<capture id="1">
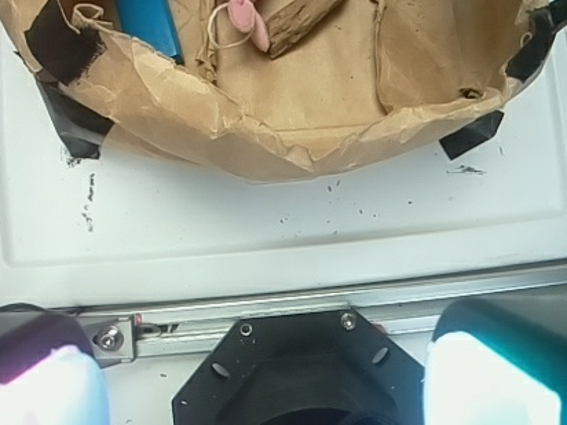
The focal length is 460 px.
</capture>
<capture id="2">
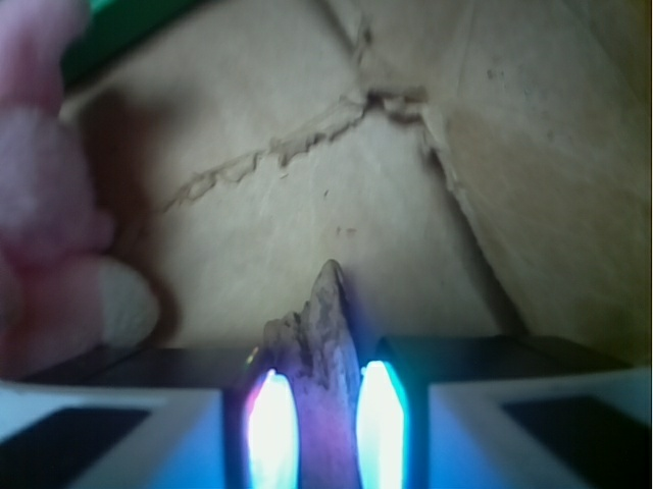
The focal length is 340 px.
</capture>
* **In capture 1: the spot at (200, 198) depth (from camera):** 280 millimeters.
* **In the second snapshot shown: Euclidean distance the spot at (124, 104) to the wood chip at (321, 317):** 69 millimeters.
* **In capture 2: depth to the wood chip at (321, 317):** 73 millimeters.
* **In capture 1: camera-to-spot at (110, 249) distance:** 278 millimeters.
